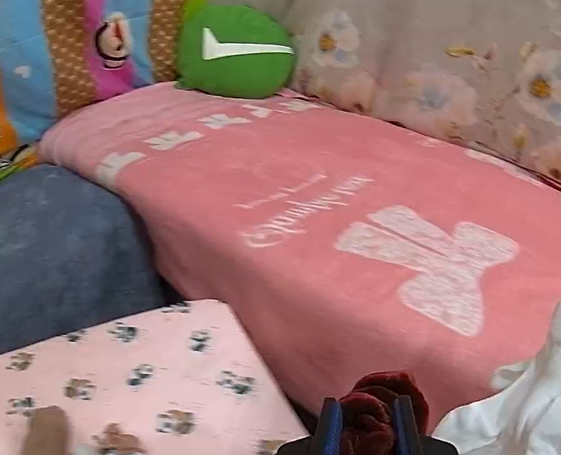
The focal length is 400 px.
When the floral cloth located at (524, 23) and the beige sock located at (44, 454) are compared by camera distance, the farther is the floral cloth.
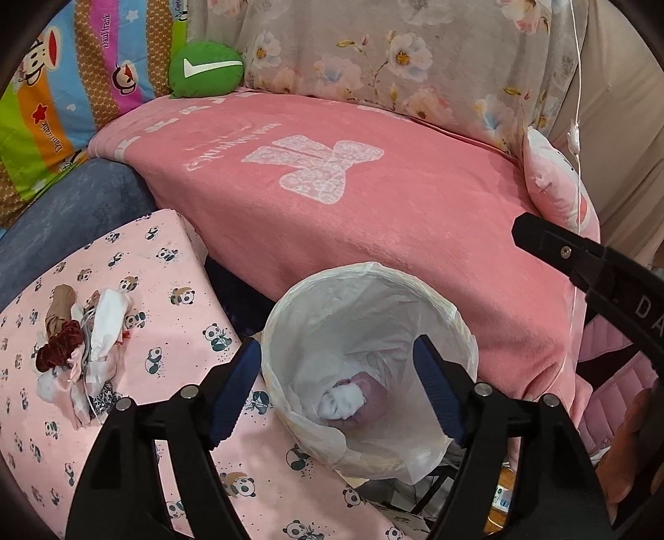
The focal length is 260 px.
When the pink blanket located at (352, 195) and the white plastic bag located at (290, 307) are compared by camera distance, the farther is the pink blanket.
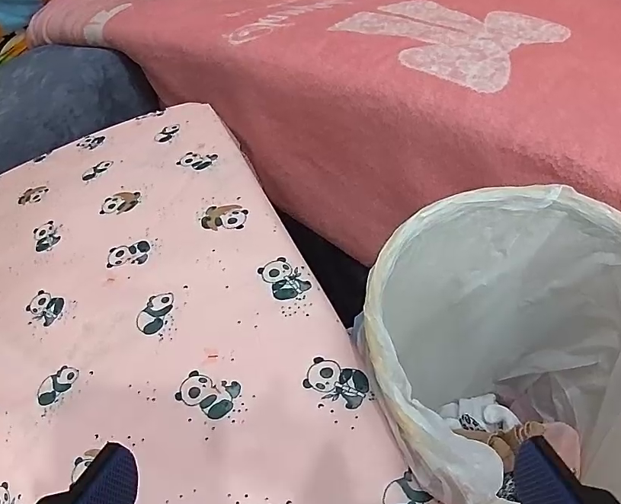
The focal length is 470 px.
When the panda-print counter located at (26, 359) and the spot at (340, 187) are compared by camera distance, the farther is the spot at (340, 187).
